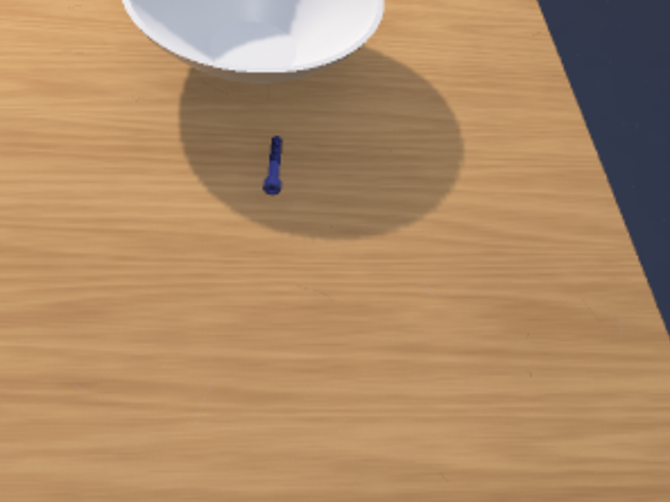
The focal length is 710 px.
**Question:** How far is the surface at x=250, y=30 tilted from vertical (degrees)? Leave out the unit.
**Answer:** 87

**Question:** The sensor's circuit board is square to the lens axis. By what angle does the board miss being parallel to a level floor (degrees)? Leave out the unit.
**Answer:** 37

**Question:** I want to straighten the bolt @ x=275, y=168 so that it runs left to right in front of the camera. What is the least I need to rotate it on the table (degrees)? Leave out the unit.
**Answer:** 89

